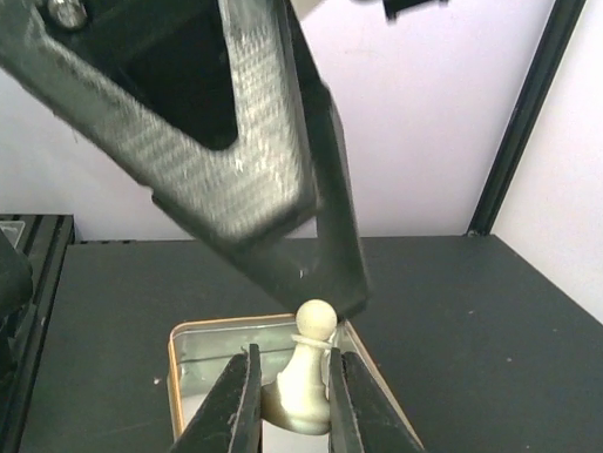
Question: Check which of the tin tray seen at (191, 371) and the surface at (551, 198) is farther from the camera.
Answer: The surface at (551, 198) is farther.

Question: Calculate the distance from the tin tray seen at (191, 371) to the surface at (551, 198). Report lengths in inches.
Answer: approx 25.4 inches

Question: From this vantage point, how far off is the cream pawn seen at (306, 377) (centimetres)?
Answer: About 8.8 centimetres from the camera.

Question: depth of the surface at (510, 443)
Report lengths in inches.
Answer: The depth is 17.8 inches.

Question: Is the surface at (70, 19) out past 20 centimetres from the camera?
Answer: No.

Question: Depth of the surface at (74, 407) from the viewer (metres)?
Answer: Around 0.401 metres.

